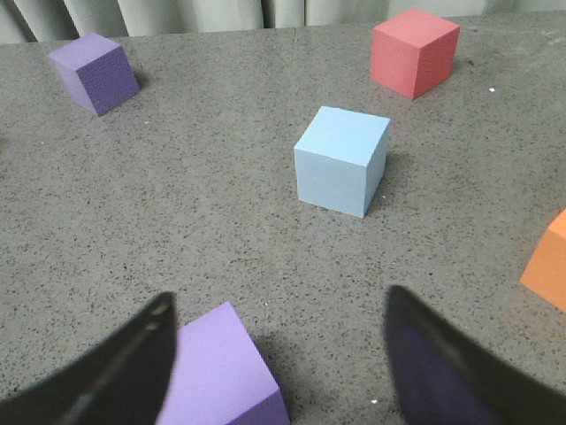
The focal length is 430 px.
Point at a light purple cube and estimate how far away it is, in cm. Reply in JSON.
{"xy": [93, 66], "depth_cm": 46.7}
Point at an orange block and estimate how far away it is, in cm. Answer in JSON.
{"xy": [545, 272], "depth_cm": 28.8}
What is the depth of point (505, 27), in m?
0.537
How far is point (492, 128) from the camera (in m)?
0.419
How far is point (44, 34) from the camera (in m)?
0.643
